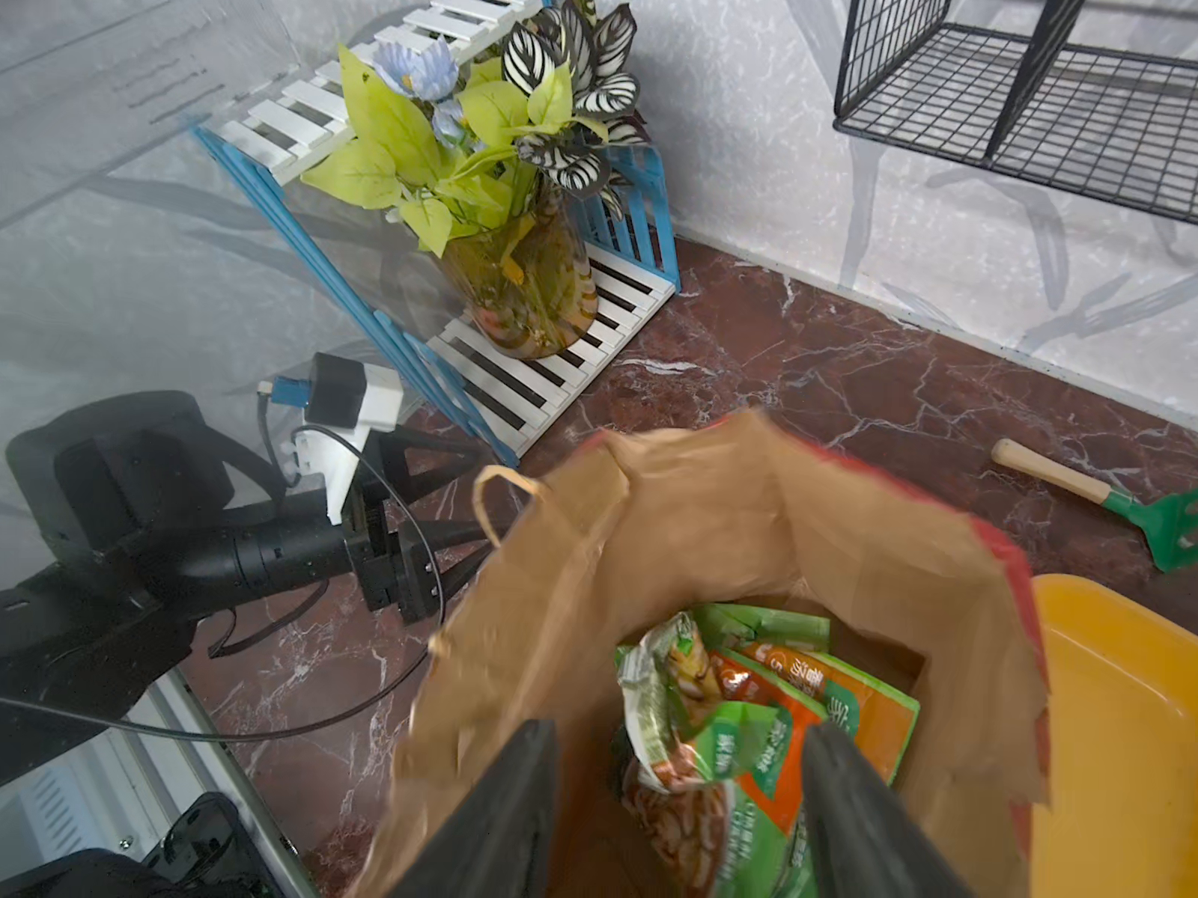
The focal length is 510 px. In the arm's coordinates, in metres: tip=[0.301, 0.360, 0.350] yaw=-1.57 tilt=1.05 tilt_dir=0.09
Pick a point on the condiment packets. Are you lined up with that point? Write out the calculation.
Condiment packets: pixel (760, 746)
Going straight down, the gripper lands at: (736, 779)
Gap right in the image ≈ 0.013 m
Gap up in the image ≈ 0.013 m
Image right, in the arm's axes = (cos(yaw), sin(yaw)) = (cos(-1.57), sin(-1.57)) = (0.001, -1.000)
Image up, in the arm's axes = (-sin(yaw), cos(yaw)) = (1.000, 0.001)
Move = gap right × image right + gap up × image up = 0.013 × (0.001, -1.000) + 0.013 × (1.000, 0.001) = (0.013, -0.013) m
Goal = tip + move = (0.301, 0.360) + (0.013, -0.013) = (0.314, 0.347) m
Distance to move = √(0.013² + (-0.013)²) = 0.018 m
Lined up (within 0.02 m)? 0.018 < 0.02, so yes
